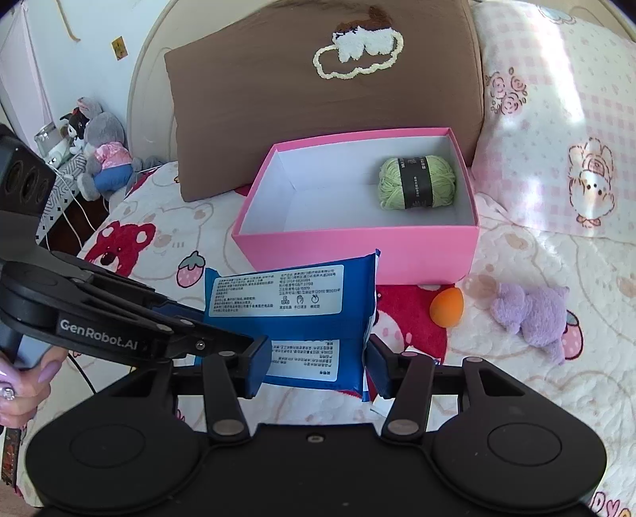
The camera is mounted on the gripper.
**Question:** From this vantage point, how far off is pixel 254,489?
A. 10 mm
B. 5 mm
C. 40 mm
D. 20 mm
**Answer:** C. 40 mm

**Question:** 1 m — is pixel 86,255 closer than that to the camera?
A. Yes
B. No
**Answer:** A. Yes

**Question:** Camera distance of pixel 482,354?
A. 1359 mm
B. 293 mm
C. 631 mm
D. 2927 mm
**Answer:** B. 293 mm

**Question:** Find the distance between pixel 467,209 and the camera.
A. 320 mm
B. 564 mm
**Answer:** A. 320 mm

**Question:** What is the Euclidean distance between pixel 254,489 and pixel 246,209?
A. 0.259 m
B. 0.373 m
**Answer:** B. 0.373 m

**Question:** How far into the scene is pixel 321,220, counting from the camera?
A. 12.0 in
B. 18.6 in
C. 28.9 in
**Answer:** B. 18.6 in

